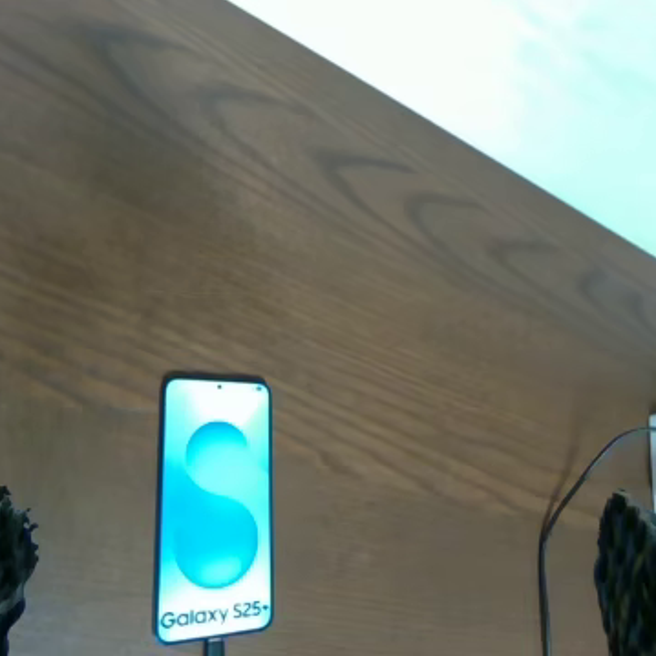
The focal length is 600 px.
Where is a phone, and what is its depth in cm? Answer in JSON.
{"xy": [212, 543], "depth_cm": 36.7}
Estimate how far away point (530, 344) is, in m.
0.580
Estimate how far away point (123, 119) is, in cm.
41.2
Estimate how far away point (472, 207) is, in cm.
58.2
